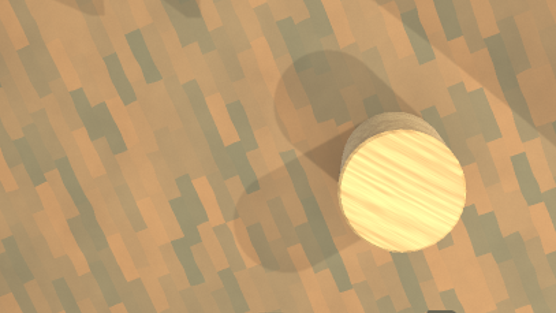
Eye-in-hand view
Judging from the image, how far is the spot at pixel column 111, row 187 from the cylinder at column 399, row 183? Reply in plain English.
Close to 18.6 cm.
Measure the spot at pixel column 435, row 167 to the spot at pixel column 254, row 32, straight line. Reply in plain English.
About 13.3 cm, straight-line.
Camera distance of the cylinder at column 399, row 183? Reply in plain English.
Somewhere near 27.6 cm.
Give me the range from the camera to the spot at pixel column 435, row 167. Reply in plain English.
Its depth is about 27.2 cm.
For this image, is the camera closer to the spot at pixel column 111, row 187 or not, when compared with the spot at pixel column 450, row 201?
No.
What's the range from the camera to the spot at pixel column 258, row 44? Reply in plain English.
About 33.6 cm.
